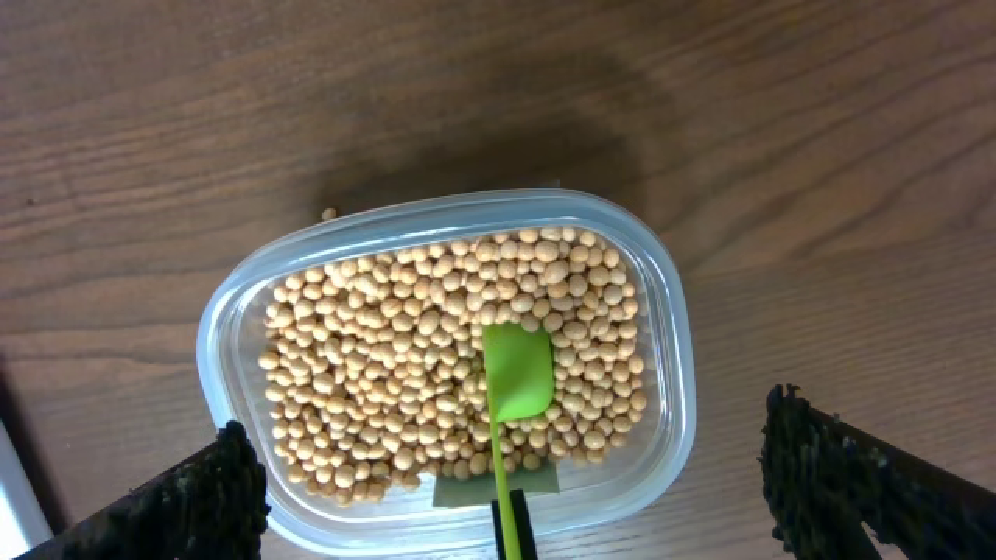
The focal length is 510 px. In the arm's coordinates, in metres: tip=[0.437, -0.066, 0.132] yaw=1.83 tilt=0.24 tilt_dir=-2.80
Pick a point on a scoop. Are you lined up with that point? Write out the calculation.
Scoop: pixel (517, 349)
Where the gripper would land: (498, 334)
Offset right in the picture ≈ 0.007 m
Offset up in the picture ≈ -0.005 m
Picture right, in the arm's axes = (cos(yaw), sin(yaw)) = (cos(1.83), sin(1.83)) = (-0.256, 0.967)
Picture up, in the arm's axes = (-sin(yaw), cos(yaw)) = (-0.967, -0.256)
Move = offset right × picture right + offset up × picture up = 0.007 × (-0.256, 0.967) + (-0.005) × (-0.967, -0.256) = (0.003, 0.008) m
New position = tip + move = (0.437, -0.066) + (0.003, 0.008) = (0.440, -0.058) m
Length of the move = √(0.003² + 0.008²) = 0.009 m
Lined up (within 0.02 m)? 0.009 < 0.02, so yes
